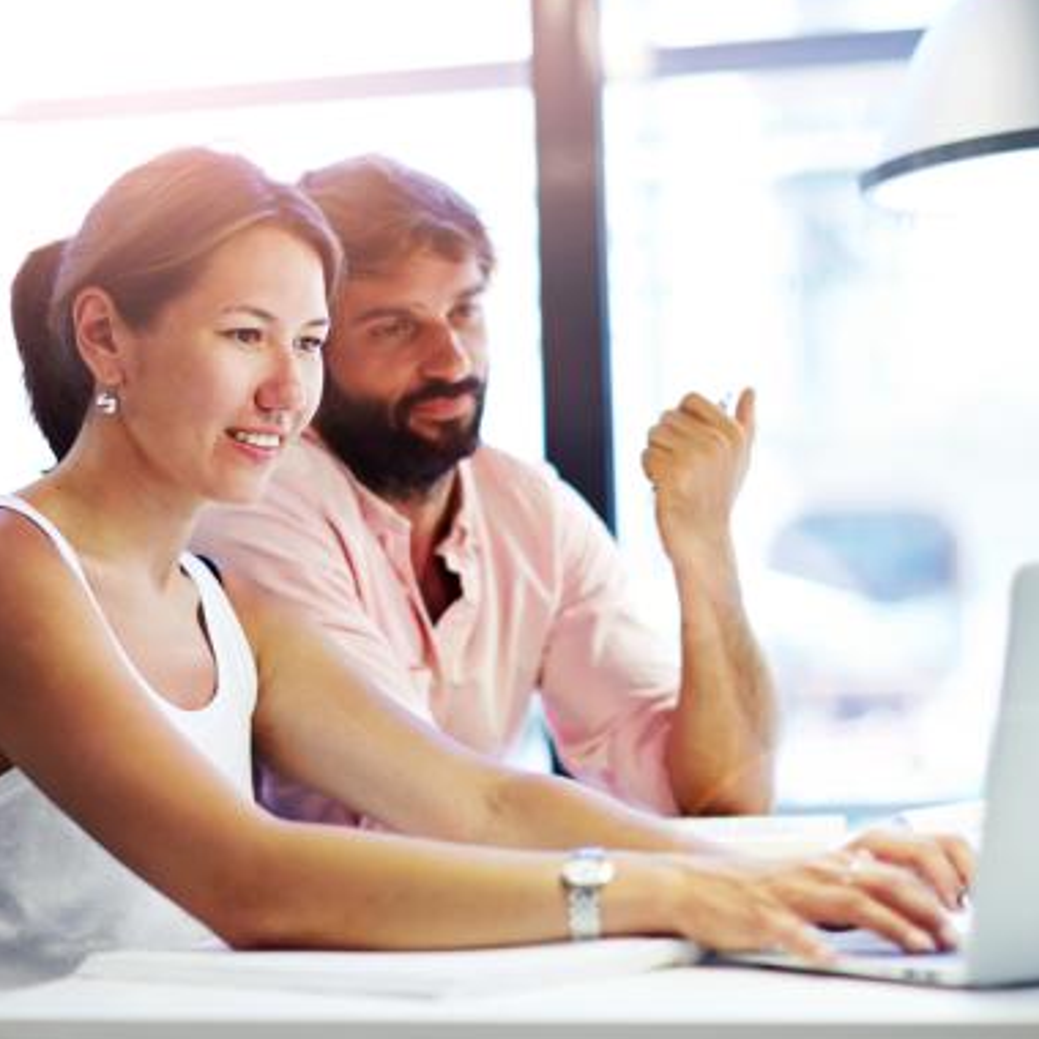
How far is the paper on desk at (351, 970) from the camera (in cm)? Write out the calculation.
Endpoints: (75, 974), (701, 954)
True size ≈ 34.8 cm
Size in the image = √((701 - 75)² + (974 - 954)²) = 626 px
Focal length ≈ 3560 px
Depth = focal length × true size / size in the image = 3560 × 34.8 / 626 = 197.9 cm
